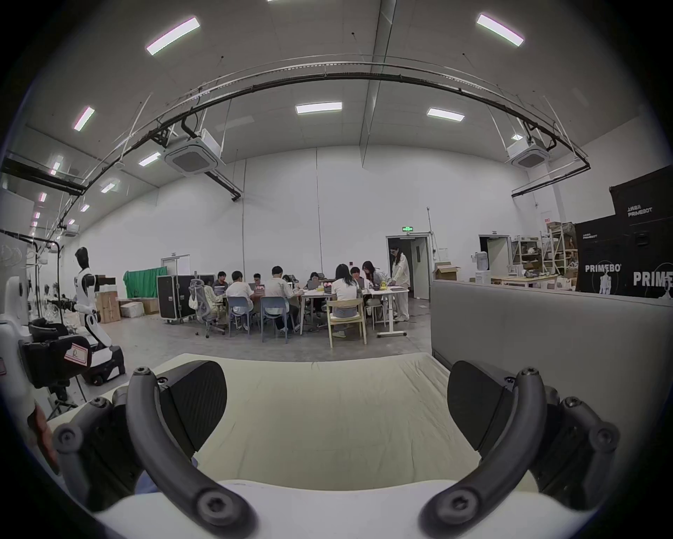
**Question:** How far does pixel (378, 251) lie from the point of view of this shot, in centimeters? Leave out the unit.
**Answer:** 607.3

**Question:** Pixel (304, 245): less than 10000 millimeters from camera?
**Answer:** Yes

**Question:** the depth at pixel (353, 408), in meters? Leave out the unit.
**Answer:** 0.743

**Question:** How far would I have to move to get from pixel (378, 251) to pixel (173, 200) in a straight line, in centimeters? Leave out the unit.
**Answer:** 828.2

